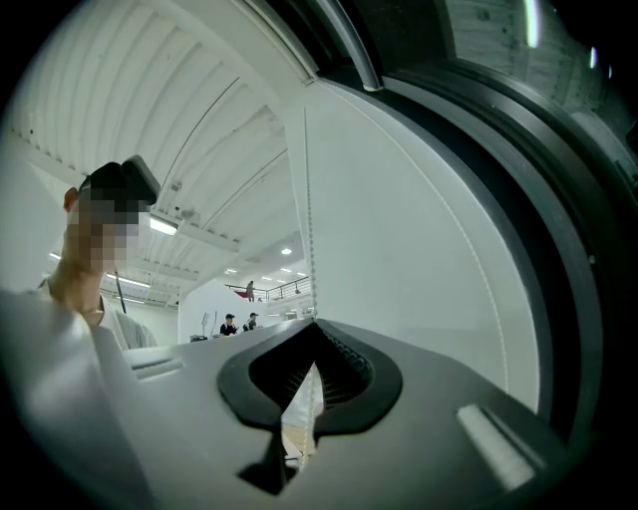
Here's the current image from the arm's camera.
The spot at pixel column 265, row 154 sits one thousand one hundred thirty-nine millimetres from the camera.
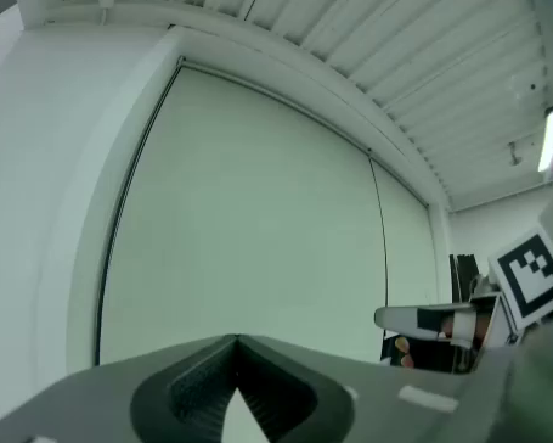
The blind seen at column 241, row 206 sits seven hundred thirty-seven millimetres from the camera.
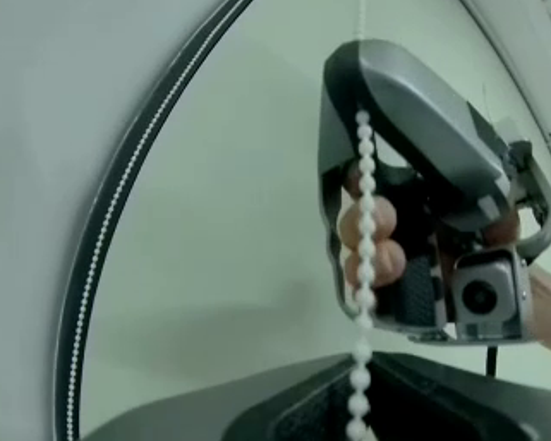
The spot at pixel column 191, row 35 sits two hundred sixty-eight millimetres from the camera.
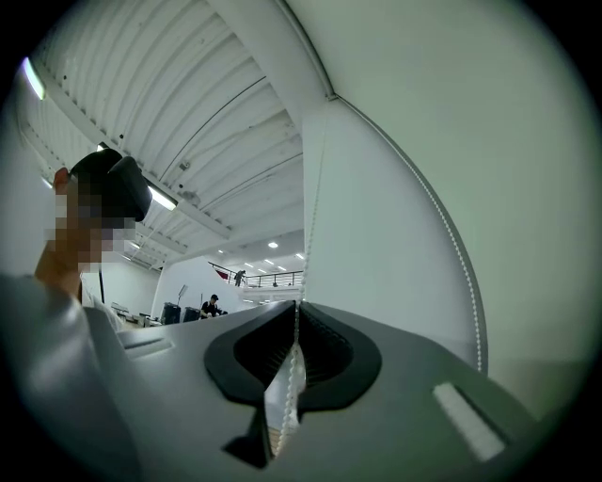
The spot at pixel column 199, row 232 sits two thousand two hundred twenty-three millimetres from the camera.
